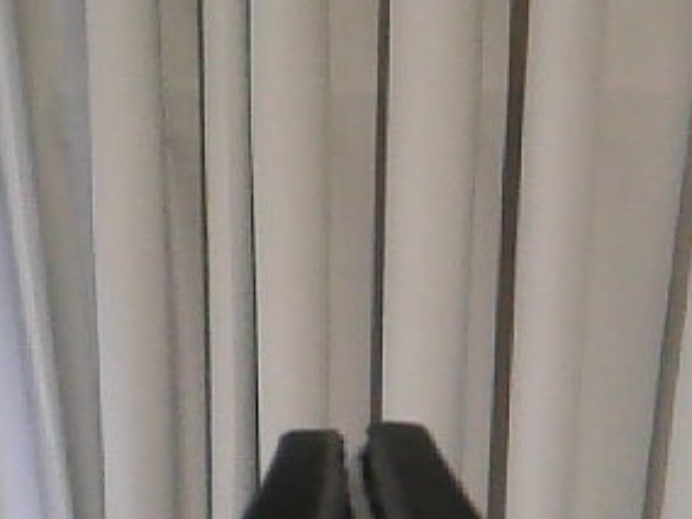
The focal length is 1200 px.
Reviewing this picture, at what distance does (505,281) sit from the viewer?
40.51 inches

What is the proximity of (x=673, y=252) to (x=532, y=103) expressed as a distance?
0.646 ft

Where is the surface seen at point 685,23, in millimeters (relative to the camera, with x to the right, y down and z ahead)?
(275, -191, 968)

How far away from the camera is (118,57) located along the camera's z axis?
932 mm

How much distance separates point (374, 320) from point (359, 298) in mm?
26

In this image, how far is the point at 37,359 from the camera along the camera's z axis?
1013 millimetres

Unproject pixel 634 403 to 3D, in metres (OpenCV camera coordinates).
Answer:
(0.254, 0.126, 1.065)

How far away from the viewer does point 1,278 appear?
1004mm

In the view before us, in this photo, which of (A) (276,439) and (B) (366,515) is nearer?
(B) (366,515)

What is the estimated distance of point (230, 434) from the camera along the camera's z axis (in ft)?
3.41

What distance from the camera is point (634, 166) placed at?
99.0 cm

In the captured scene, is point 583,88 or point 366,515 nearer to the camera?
point 366,515

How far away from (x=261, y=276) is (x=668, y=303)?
0.35 metres

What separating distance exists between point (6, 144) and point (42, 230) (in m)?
0.08

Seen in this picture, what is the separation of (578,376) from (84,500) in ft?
1.46

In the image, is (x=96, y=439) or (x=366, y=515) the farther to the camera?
(x=96, y=439)

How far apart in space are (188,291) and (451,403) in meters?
0.25

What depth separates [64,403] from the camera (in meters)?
1.04

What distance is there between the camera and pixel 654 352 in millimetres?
1054

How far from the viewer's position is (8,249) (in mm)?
994

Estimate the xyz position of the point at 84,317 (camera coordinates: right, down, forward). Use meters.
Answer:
(-0.223, 0.050, 1.033)
